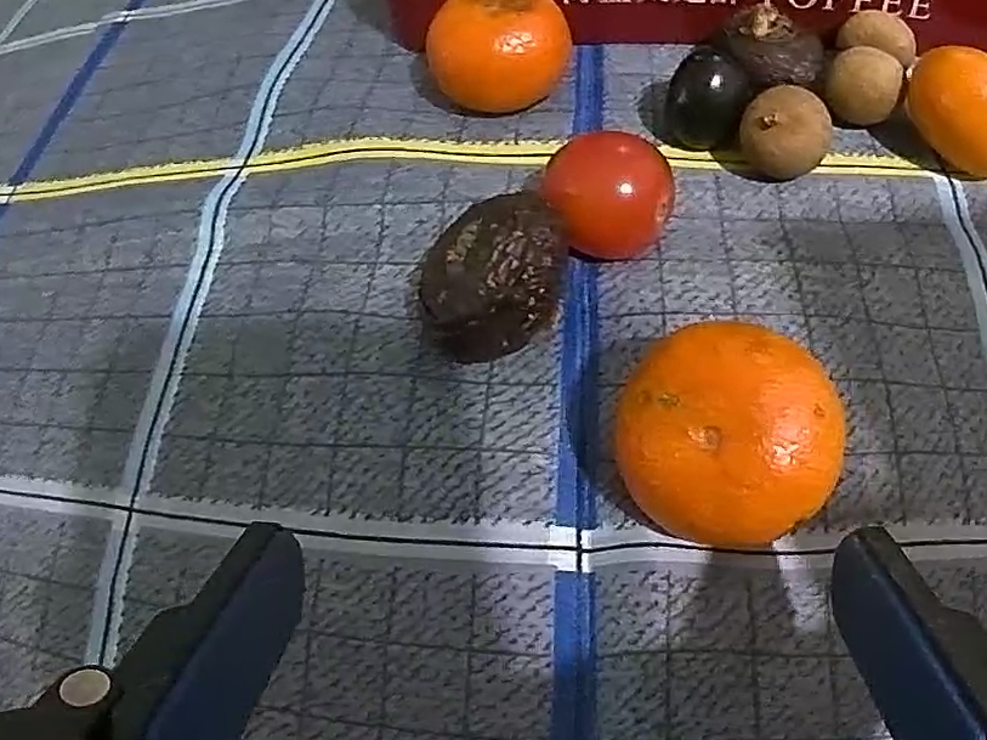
Reading the image from its top edge downward, does the red tomato at pixel 612,186 come before the large orange at pixel 727,417?
=> Yes
Using column numbers that increase to the right, is the column of the large orange at pixel 727,417 the bigger number compared with the dark wrinkled fruit at pixel 491,275?
=> Yes
If a finger tracing straight across the picture must touch the dark wrinkled fruit at pixel 491,275 before the large orange at pixel 727,417, does it start from the right or left?
=> Left
